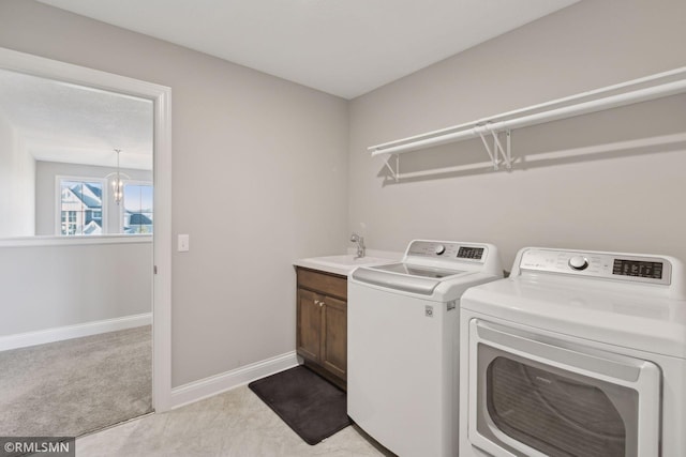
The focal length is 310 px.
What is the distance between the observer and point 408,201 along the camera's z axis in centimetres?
256

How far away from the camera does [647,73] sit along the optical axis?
4.85ft

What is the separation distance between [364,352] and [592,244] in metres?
1.34

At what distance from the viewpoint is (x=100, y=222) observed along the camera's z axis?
6594mm

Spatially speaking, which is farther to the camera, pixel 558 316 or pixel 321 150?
pixel 321 150

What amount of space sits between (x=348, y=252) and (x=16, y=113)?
4.04m

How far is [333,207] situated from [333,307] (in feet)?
3.44

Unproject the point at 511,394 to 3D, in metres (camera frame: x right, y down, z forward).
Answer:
(0.65, 0.64, 1.21)

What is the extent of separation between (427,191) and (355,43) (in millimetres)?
1150

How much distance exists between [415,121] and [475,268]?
50.1 inches

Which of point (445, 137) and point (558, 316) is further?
point (445, 137)

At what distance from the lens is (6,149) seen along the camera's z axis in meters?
3.98

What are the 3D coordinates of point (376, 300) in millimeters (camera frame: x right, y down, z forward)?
(184, 391, 1714)

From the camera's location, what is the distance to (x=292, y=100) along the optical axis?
106 inches

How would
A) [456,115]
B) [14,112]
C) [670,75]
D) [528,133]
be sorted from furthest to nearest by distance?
1. [14,112]
2. [456,115]
3. [528,133]
4. [670,75]

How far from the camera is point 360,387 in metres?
1.82

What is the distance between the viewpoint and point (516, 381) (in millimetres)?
1193

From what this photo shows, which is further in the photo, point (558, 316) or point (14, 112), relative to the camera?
point (14, 112)

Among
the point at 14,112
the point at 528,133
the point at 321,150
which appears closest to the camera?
the point at 528,133

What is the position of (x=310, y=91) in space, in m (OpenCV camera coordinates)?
(-0.29, -1.22, 2.80)

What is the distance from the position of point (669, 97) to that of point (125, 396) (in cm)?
361

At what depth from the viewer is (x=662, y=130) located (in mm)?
1443

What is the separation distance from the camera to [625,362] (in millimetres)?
919
